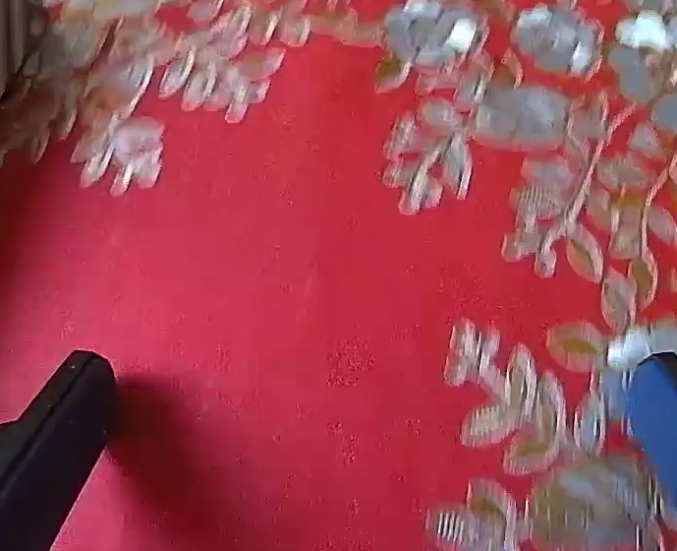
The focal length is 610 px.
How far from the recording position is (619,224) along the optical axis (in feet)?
0.424

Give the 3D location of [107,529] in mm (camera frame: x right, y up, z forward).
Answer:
(-45, -52, 107)

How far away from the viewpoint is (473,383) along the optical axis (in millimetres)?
117

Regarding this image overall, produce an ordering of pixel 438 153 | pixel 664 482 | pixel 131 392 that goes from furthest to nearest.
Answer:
pixel 438 153 → pixel 131 392 → pixel 664 482

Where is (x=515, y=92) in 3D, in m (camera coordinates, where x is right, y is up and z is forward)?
(0.046, 0.046, 0.146)

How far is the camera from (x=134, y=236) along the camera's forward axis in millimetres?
134

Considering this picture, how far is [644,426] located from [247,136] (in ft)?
0.364

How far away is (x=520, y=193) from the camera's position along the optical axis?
0.440 feet

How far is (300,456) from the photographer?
0.370ft

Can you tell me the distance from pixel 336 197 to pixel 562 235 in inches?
2.04

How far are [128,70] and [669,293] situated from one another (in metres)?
0.151

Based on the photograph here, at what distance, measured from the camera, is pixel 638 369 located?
0.358 feet

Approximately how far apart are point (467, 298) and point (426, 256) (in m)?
0.013

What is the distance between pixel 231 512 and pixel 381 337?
0.150 ft

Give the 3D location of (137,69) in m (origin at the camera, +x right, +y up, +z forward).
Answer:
(-0.057, 0.056, 0.157)

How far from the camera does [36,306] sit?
12.8cm

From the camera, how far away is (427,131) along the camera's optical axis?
143mm

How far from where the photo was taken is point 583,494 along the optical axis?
0.106 m

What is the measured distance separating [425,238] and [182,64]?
8.4 centimetres

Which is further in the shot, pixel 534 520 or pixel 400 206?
pixel 400 206

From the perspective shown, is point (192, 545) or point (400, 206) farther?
point (400, 206)

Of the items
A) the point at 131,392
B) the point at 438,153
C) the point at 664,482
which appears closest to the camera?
the point at 664,482

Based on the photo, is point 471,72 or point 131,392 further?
point 471,72
